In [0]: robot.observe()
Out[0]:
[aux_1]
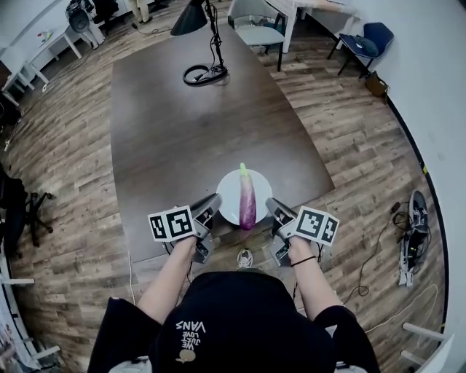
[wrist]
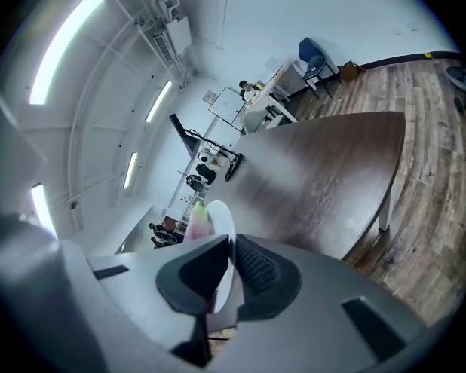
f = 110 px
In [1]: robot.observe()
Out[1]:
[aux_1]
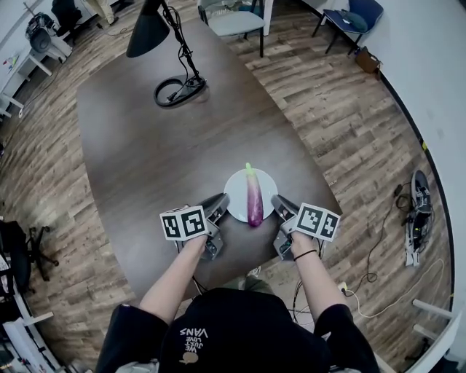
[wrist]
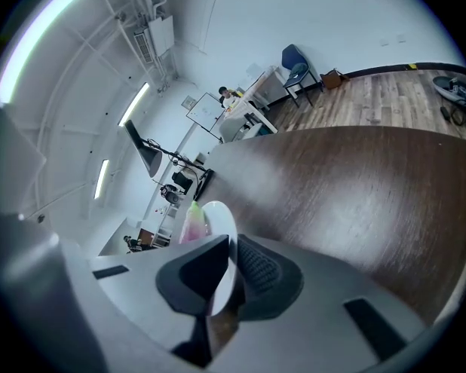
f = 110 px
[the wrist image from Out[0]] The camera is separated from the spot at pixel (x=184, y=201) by 4.41 meters.
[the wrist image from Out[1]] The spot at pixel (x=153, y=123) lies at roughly 3.00 meters from the camera.
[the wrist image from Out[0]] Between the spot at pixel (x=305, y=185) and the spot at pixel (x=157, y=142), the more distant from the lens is the spot at pixel (x=157, y=142).
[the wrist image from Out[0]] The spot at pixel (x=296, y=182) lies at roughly 0.23 meters from the camera.
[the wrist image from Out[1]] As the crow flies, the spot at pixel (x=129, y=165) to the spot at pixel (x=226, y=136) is 3.87 meters.
